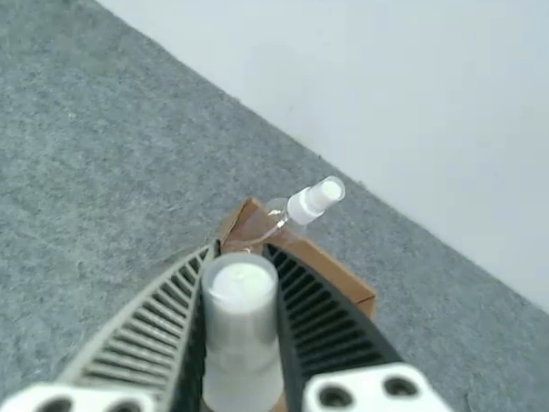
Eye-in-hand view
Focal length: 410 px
the spot at (11,145) range from camera: 32.2 centimeters
less depth (the spot at (120,95) vs the spot at (236,292)): The spot at (236,292)
farther item, the spot at (166,353) vs the spot at (95,196): The spot at (95,196)
